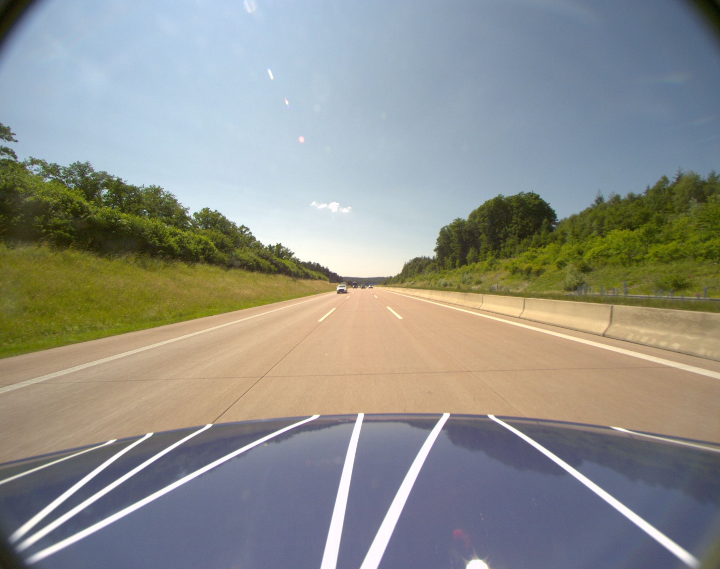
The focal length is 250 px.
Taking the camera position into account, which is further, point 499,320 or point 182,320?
point 182,320

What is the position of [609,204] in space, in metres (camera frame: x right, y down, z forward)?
(63.45, -21.21, 64.79)

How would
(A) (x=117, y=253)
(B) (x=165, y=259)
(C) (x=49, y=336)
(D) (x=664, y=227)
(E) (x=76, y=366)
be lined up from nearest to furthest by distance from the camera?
1. (E) (x=76, y=366)
2. (C) (x=49, y=336)
3. (A) (x=117, y=253)
4. (B) (x=165, y=259)
5. (D) (x=664, y=227)

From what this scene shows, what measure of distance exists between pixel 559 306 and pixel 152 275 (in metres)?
25.9

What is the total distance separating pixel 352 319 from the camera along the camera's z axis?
39.0 feet

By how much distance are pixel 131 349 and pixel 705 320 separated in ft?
44.1

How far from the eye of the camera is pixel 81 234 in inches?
721

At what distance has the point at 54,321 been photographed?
33.7ft

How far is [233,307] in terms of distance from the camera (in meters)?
21.4

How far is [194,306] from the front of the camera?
17833mm

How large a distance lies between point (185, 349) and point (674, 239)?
53851 millimetres

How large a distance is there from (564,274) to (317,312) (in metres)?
45.6

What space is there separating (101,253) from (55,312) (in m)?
11.8

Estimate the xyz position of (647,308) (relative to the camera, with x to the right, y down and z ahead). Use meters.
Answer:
(7.21, 0.53, 6.37)

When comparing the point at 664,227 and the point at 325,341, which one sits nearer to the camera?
the point at 325,341

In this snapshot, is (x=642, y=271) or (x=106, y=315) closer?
(x=106, y=315)

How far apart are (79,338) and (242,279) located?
24290 millimetres

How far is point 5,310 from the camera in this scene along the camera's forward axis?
951 cm

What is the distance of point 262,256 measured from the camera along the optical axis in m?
57.7

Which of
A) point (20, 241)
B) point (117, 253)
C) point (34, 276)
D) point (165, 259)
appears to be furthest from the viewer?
point (165, 259)

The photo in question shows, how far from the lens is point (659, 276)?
1108 inches

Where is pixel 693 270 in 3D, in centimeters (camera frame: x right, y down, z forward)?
(3394, -176, 2585)

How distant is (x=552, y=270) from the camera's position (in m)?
46.2
